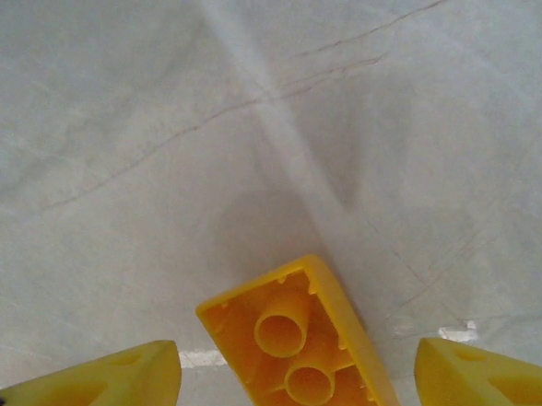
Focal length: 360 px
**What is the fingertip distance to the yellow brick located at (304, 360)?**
0.6 cm.

